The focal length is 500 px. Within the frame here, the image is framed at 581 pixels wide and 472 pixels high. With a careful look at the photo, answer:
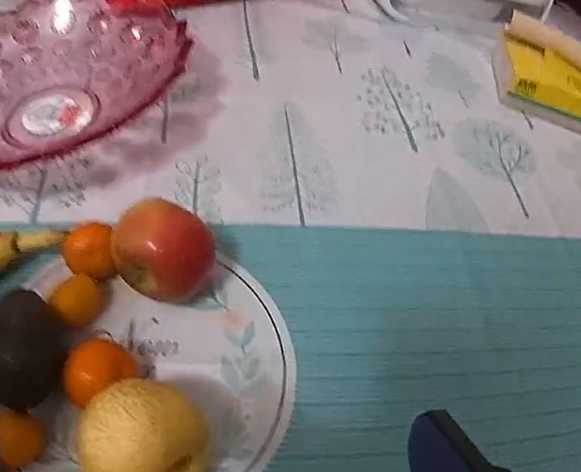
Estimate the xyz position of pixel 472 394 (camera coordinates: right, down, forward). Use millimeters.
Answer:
(127, 104, 308)

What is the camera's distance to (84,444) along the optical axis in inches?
7.97

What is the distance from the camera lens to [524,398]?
0.310 m

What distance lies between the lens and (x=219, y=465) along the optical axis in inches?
10.33

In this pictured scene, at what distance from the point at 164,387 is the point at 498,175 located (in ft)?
1.170

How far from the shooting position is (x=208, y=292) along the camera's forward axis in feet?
1.080

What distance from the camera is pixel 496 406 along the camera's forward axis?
30.4 cm

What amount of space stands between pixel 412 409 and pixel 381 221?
149mm

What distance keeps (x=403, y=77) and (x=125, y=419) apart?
1.452ft

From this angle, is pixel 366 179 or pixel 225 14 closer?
pixel 366 179

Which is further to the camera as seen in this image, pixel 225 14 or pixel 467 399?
pixel 225 14

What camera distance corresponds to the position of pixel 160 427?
20.5 centimetres

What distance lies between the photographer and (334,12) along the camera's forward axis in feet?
1.904

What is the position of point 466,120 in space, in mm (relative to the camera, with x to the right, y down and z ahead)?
(184, -119, 479)

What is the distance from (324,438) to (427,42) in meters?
0.481

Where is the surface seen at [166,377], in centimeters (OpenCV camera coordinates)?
(-7.6, 8.8, 29.0)

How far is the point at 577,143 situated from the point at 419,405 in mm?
377

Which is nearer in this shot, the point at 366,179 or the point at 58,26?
the point at 366,179

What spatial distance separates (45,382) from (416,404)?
0.227 metres

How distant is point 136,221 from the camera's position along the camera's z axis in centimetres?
28.5

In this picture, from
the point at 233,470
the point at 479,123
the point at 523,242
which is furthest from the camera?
the point at 479,123

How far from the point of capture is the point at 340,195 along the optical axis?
1.296ft

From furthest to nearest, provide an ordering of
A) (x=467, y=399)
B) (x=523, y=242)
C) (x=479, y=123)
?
(x=479, y=123)
(x=523, y=242)
(x=467, y=399)
